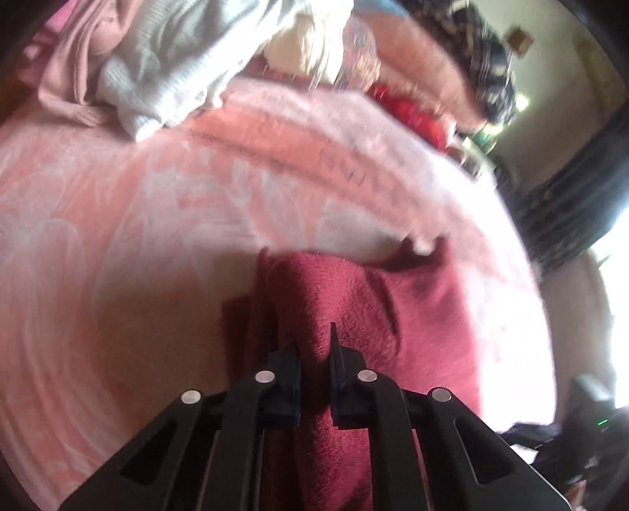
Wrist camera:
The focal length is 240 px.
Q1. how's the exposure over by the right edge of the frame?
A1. blown out, very bright

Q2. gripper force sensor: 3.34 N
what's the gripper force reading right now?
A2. 3.34 N

Q3. Point 192,230 or the red garment seen at 354,299, farther from camera?
A3. Of point 192,230 and the red garment seen at 354,299, the one farther from the camera is point 192,230.

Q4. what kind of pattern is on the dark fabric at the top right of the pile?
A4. plaid / checkered

Q5. Range to point 160,387?
A5. Point 160,387 lies at roughly 12.6 cm from the camera.

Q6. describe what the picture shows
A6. A two-jaw black gripper is at a dark red cloth on a pink and white patterned bedspread, with a pile of assorted fabrics at the far end.

